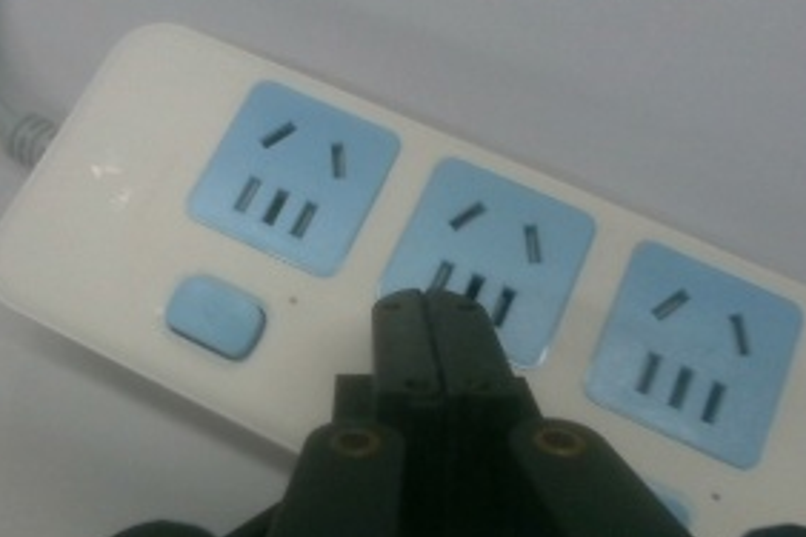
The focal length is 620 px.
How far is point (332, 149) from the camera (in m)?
0.125
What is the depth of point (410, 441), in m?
0.076
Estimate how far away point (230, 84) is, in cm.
13.0
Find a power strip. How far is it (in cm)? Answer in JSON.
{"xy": [241, 201], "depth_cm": 12.3}
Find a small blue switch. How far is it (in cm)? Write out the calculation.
Position in the image: (215, 312)
Edges: (173, 294), (257, 336)
Size in pixels = √((257 − 173)² + (336 − 294)²) = 94 px
Actual size ≈ 1.8 cm
Depth = focal length × actual size / size in pixels = 620 × 1.8 / 94 = 11.9 cm
